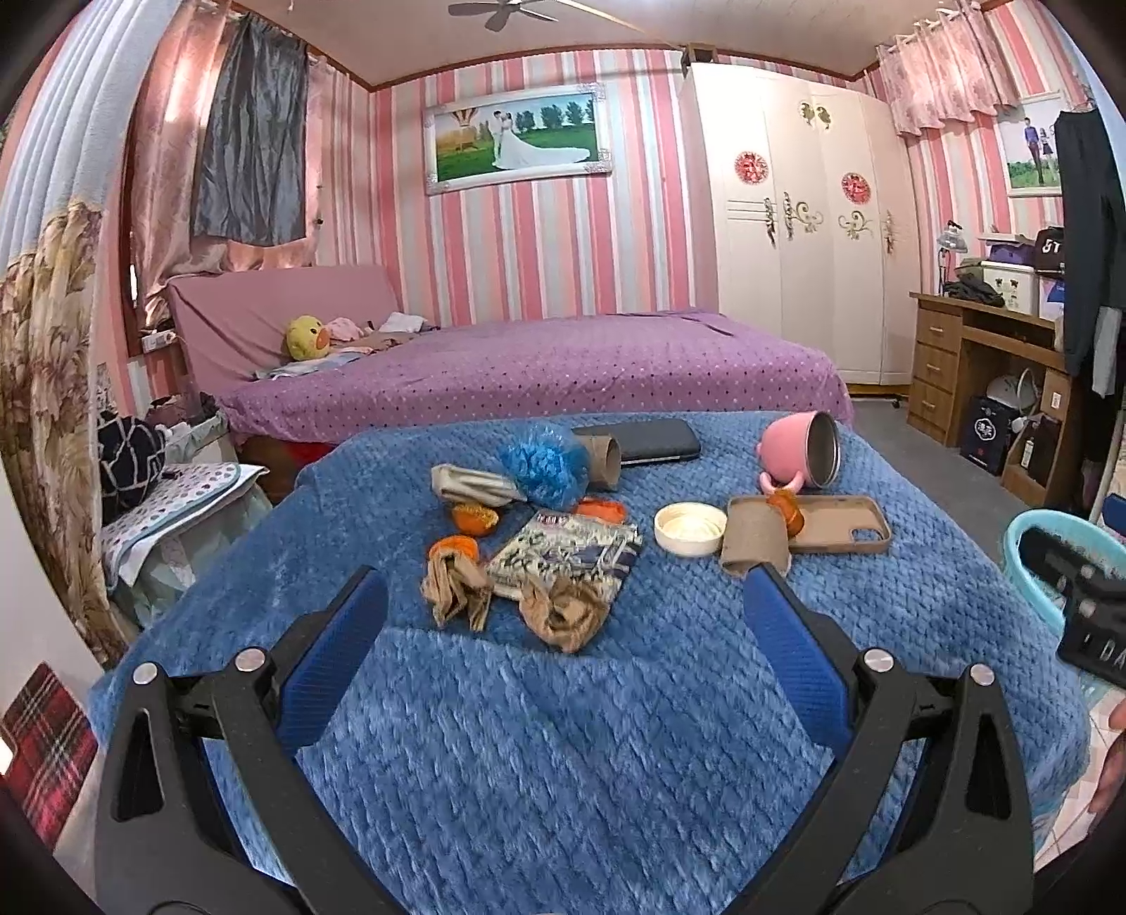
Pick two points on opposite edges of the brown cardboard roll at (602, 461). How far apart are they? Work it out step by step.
Physical size ~ 5.7 cm
Opposite edges: (597, 435), (609, 489)
Size in pixels = sqrt((609 - 597)**2 + (489 - 435)**2) = 55 px
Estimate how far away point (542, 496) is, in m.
0.377
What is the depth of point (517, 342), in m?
1.680
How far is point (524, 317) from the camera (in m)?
2.994
